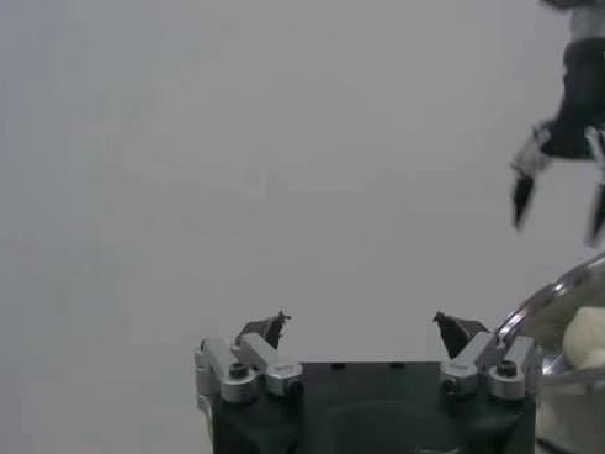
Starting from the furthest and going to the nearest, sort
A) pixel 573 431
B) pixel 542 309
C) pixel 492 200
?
pixel 492 200
pixel 542 309
pixel 573 431

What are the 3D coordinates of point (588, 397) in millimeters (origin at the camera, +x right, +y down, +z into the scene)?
(195, 116, 256)

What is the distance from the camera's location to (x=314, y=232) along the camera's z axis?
678mm

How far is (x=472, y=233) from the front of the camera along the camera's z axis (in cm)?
65.9

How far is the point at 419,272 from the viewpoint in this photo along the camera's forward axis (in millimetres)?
658

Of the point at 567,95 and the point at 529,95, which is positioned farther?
the point at 529,95

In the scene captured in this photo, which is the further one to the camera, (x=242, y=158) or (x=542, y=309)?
(x=242, y=158)

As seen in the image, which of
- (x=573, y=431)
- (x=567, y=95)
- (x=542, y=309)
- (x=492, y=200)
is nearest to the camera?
(x=573, y=431)

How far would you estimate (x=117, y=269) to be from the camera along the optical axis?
27.26 inches

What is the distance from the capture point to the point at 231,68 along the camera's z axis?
0.714 m

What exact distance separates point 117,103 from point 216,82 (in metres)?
0.169

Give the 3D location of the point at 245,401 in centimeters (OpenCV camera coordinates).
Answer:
(-2.1, 6.5, 15.3)

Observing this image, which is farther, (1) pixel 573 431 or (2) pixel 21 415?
(2) pixel 21 415

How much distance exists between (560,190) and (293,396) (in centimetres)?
68.5

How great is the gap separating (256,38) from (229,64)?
0.066 meters

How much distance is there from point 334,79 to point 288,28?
12.2cm

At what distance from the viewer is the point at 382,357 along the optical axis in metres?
0.650

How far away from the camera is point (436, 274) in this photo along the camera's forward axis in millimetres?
656

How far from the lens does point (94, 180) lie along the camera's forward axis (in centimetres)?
70.7

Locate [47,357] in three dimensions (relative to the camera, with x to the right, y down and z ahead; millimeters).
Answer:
(-408, 209, 685)

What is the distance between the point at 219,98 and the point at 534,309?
1.906 ft

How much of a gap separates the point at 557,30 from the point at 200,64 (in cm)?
64.7

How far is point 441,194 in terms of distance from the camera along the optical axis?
671 millimetres
